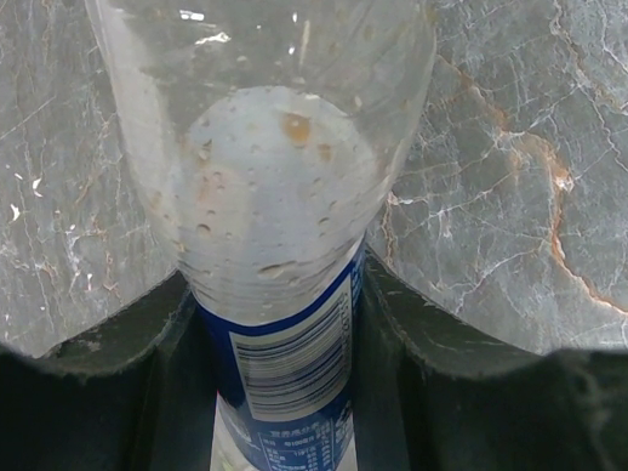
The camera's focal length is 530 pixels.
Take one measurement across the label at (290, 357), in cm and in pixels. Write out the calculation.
True size ≈ 2.8 cm
Opposite edges: (215, 357), (352, 357)
Apparent size = 352 − 215 = 137 px
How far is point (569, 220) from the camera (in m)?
0.193
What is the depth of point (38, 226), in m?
0.317
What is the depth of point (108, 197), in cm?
29.3
